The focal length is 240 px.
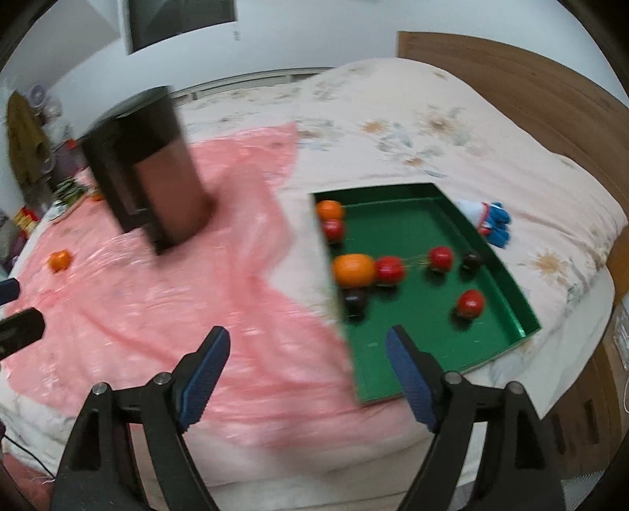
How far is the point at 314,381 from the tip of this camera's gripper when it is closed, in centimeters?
8.2

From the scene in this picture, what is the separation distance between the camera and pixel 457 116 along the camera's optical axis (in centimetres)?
50.0

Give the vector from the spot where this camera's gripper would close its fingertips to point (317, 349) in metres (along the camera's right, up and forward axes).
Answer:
(0.007, -0.044, 0.087)

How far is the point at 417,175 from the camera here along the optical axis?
428 mm

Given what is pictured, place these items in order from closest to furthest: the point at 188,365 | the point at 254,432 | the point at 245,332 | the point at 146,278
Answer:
the point at 188,365 < the point at 254,432 < the point at 245,332 < the point at 146,278

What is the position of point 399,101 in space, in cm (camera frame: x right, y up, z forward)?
(28.4, 50.4, 59.2)

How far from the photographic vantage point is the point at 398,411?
0.171m

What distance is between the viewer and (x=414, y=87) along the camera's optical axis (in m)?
0.594

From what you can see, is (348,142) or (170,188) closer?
(170,188)

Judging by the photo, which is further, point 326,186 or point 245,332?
point 326,186

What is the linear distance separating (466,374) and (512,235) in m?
0.279

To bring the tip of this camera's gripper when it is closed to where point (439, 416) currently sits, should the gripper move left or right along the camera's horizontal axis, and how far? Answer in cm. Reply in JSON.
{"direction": "right", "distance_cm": 4.1}

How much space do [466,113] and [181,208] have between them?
0.764 metres

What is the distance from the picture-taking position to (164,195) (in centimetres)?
29.1

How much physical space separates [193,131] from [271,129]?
0.347 metres

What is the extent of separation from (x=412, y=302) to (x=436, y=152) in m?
0.439

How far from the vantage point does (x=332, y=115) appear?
0.670 metres

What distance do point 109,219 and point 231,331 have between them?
1.403 feet

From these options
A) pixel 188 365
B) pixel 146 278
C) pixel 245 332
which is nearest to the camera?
pixel 188 365

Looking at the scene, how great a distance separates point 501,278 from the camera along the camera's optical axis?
23.4cm

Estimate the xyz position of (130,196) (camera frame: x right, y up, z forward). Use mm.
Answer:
(-230, 86, 241)

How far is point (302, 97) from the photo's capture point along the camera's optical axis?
2.831 feet

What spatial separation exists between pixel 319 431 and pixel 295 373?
0.054 meters

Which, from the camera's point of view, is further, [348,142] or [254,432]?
[348,142]

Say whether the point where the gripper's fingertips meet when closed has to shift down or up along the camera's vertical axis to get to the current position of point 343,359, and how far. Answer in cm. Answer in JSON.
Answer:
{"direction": "down", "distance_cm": 5.3}

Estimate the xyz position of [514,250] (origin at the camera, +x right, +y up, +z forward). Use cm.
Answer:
(33.4, 2.1, 28.5)

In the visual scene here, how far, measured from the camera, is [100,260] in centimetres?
30.7
